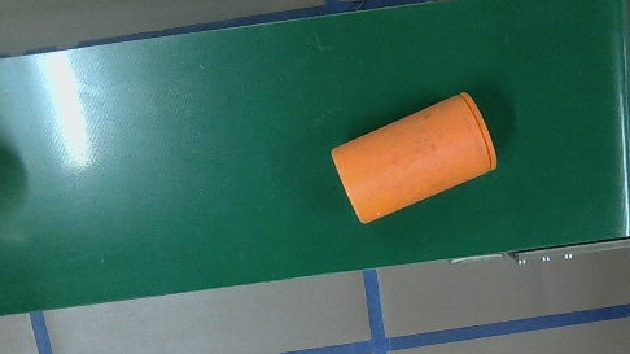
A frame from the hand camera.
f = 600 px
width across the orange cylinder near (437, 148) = 5cm
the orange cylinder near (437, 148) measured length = 8cm
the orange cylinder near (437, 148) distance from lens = 33cm
